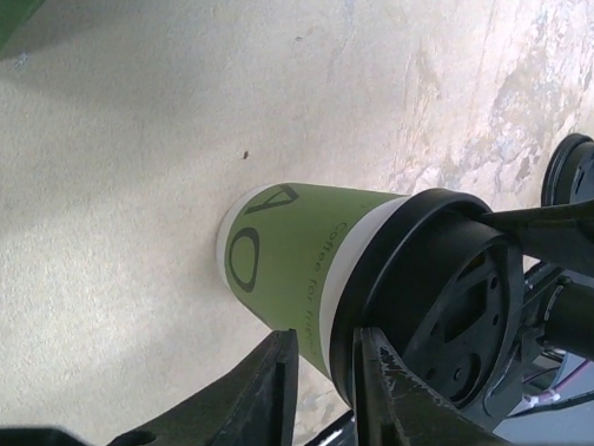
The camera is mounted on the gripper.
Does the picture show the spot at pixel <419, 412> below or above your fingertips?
below

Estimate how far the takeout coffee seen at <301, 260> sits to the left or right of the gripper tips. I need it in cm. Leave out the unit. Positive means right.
-1

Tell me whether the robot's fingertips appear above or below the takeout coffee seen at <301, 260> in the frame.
below

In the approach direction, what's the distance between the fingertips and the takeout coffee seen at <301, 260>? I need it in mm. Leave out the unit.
36

